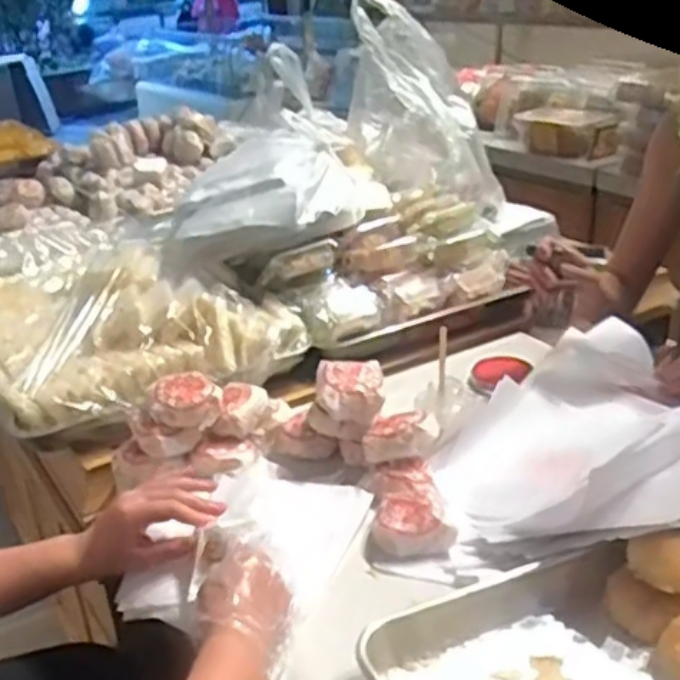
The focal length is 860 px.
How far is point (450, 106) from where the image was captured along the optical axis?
1.408 metres

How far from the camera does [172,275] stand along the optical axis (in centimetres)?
116.5

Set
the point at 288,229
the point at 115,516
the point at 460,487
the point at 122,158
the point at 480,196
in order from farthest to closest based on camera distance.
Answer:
the point at 122,158 → the point at 480,196 → the point at 288,229 → the point at 460,487 → the point at 115,516

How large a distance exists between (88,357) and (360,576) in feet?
1.501

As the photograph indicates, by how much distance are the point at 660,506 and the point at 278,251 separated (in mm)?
646

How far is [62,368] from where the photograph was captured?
0.992 metres

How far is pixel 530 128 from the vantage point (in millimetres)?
2241

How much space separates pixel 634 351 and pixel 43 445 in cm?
66.7

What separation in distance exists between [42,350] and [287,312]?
1.001 feet

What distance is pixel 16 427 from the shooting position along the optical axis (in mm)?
934

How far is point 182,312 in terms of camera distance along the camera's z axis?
3.398ft

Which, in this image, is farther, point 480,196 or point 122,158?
point 122,158

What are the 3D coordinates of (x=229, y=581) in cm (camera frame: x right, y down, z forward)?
(-8.5, 18.6, 64.8)

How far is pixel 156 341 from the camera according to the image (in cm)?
102.3

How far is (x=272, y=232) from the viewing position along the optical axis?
1137 millimetres

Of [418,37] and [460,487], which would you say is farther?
[418,37]

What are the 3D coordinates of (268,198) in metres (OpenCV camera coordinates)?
(-0.095, -0.185, 1.148)

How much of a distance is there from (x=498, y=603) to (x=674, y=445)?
192 millimetres

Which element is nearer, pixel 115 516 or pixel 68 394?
pixel 115 516

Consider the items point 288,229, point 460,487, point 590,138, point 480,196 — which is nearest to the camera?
point 460,487

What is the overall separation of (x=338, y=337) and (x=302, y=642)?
49.3 cm

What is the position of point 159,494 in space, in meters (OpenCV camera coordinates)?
(-0.168, 0.144, 0.786)

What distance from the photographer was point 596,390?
925 millimetres
